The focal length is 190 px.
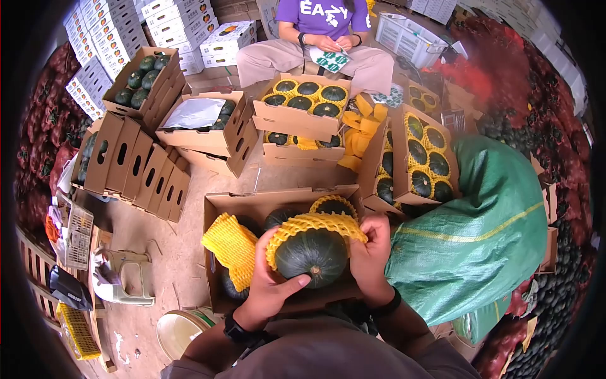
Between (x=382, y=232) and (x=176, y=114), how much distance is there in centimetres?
86.7

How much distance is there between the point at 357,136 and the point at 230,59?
856 millimetres

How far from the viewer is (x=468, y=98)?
3.045 ft

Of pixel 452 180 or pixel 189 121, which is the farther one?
pixel 189 121

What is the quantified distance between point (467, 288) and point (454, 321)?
454 mm

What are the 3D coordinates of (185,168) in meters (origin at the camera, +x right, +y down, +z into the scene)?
(-0.650, -0.095, 0.865)

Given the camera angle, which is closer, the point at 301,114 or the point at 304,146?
the point at 301,114

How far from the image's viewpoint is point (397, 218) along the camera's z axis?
1.925 ft

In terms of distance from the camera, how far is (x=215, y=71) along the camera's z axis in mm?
983

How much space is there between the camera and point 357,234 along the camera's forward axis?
0.260 meters

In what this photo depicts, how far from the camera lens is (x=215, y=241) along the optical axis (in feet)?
1.077

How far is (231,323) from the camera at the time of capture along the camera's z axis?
0.740 feet

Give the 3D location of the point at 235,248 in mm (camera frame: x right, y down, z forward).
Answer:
(-139, 118, 335)

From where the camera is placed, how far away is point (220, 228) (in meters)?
0.338

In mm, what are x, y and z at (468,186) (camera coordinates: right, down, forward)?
(521, 1, 476)

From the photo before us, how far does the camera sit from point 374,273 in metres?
0.257

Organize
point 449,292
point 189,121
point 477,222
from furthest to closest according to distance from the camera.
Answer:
point 189,121, point 449,292, point 477,222

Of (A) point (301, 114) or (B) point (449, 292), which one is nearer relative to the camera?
(B) point (449, 292)

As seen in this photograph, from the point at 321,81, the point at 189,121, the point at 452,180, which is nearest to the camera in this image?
the point at 452,180

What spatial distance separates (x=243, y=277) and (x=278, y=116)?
1.914 feet

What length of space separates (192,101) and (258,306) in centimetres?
84.8

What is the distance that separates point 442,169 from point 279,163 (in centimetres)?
67.6

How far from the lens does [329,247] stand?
0.780 feet
